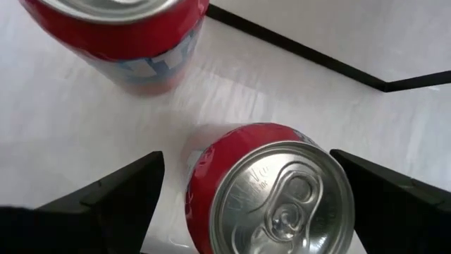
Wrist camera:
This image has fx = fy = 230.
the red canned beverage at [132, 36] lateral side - Left
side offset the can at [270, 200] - 0.5 centimetres right
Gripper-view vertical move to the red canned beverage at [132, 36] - Up
